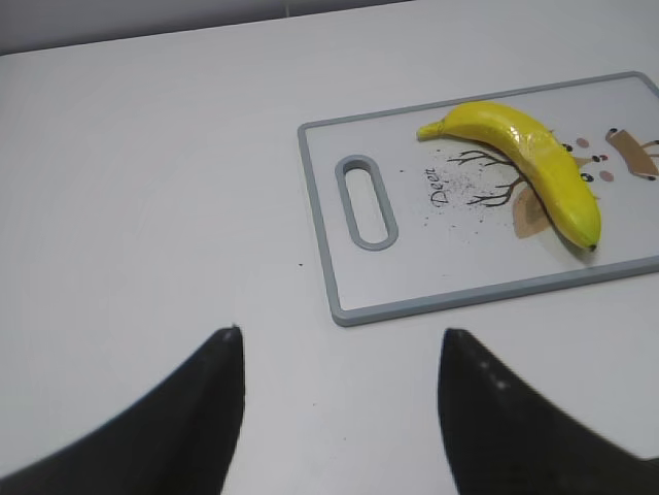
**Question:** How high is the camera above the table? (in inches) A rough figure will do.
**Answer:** It's 13 inches up.

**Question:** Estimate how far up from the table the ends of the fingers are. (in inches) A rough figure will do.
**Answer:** The drop is 9 inches.

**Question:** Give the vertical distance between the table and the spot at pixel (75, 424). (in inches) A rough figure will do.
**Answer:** Its height is 0 inches.

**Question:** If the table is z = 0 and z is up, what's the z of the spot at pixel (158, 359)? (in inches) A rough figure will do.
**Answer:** It's 0 inches up.

